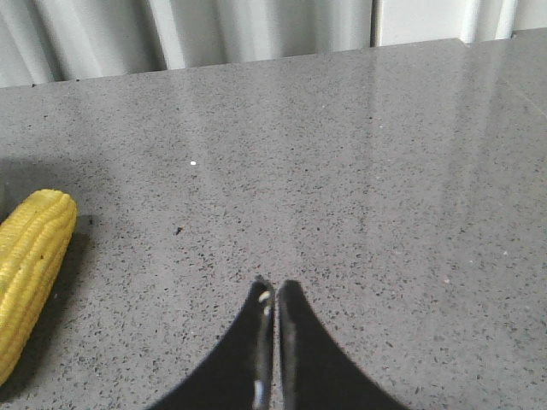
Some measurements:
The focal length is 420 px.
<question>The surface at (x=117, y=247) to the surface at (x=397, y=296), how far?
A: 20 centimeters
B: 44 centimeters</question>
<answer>A</answer>
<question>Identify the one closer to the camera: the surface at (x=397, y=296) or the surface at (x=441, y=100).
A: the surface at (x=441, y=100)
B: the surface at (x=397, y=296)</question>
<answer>B</answer>
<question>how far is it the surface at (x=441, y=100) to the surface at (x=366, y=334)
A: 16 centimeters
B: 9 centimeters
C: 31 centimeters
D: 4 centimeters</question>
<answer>C</answer>
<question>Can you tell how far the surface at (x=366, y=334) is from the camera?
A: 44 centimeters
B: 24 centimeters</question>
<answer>B</answer>
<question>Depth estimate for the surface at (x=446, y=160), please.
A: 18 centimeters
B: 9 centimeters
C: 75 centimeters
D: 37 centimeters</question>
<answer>D</answer>
